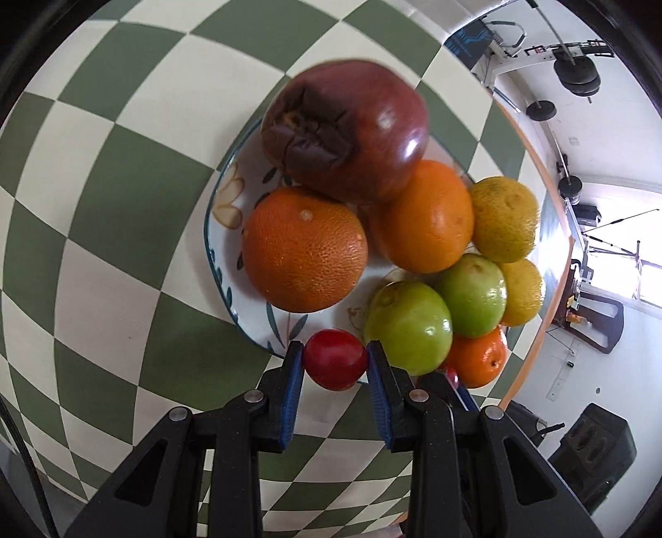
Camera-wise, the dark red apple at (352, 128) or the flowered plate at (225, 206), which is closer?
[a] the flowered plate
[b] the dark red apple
b
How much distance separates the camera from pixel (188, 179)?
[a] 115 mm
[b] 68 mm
a
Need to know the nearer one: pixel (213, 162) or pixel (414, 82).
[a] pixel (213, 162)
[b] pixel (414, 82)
a
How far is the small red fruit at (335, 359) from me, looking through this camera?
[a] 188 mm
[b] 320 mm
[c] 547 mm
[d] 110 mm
d
